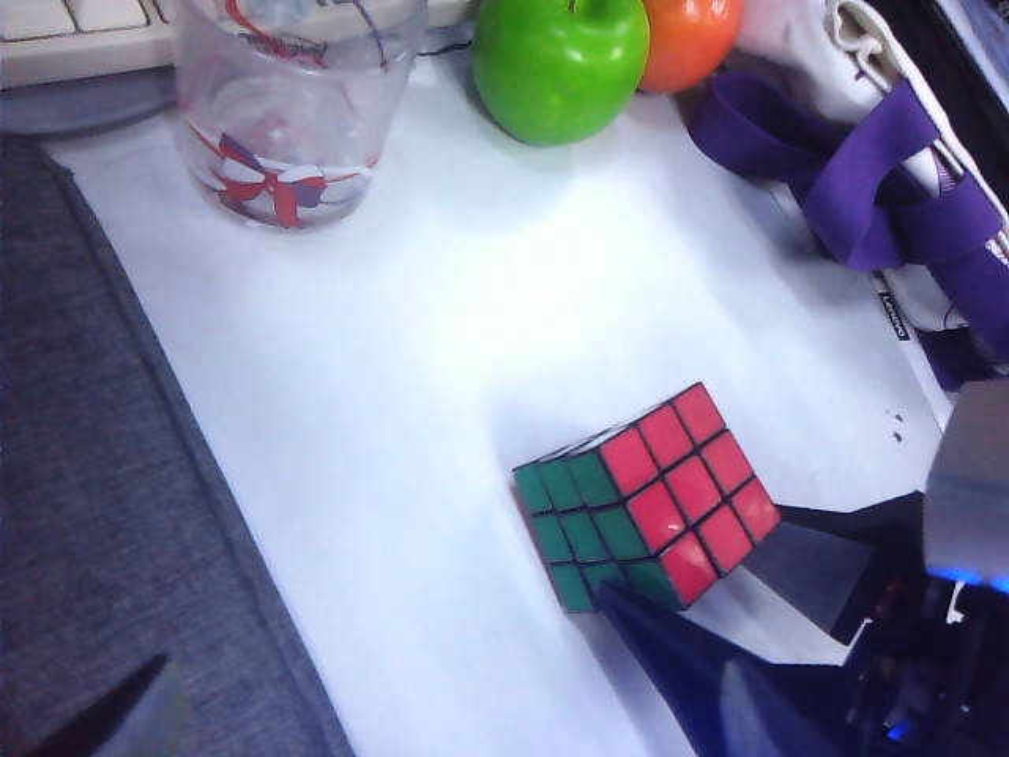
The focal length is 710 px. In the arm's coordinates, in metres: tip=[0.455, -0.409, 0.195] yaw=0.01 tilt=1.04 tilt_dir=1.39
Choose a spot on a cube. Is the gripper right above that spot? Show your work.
Cube: at (653, 505)
Going straight down, the gripper lands at: (335, 725)
Gap right in the picture ≈ 0.085 m
Gap up in the picture ≈ 0.063 m
Picture right, in the arm's axes = (cos(yaw), sin(yaw)) = (cos(0.01), sin(0.01)) = (1.000, 0.010)
Picture up, in the arm's axes = (-sin(yaw), cos(yaw)) = (-0.010, 1.000)
Move = gap right × picture right + gap up × picture up = 0.085 × (1.000, 0.010) + 0.063 × (-0.010, 1.000) = (0.084, 0.064) m
Target = tip + move = (0.455, -0.409) + (0.084, 0.064) = (0.539, -0.345) m
Length of the move = √(0.084² + 0.064²) = 0.106 m
Lined up (within 0.02 m)? 0.106 ≥ 0.02, so no
